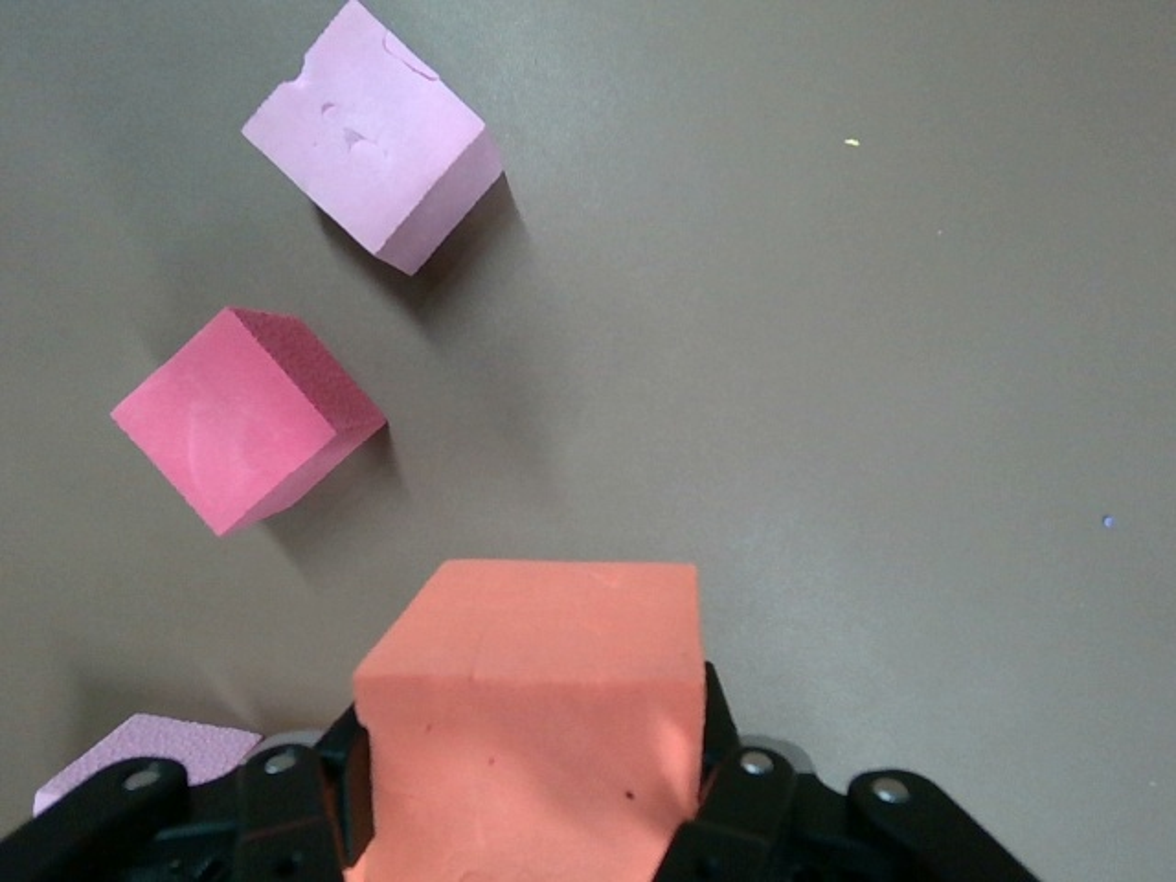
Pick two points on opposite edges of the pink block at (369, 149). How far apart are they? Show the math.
Actual span ≈ 5.9 cm
Edge pixels: (318, 205), (437, 77)
Span in the image = √((437 - 318)² + (205 - 77)²) = 175 px
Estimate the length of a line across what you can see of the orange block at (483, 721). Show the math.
Actual span ≈ 5.9 cm
Edge pixels: (362, 721), (702, 721)
Span in the image = 702 - 362 = 340 px
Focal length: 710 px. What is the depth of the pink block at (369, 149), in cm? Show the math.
Depth = focal length · actual span / span in the image = 710 · 5.9 / 175 = 23.9 cm
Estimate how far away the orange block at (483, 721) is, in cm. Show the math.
Depth = focal length · actual span / span in the image = 710 · 5.9 / 340 = 12.3 cm
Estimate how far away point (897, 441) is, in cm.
31.3
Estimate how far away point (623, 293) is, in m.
0.31
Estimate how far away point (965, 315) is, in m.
0.31
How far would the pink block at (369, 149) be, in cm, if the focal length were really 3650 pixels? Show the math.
Depth = focal length · actual span / span in the image = 3650 · 5.9 / 175 = 123.1 cm
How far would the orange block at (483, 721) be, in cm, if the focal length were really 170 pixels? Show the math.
Depth = focal length · actual span / span in the image = 170 · 5.9 / 340 = 3.0 cm
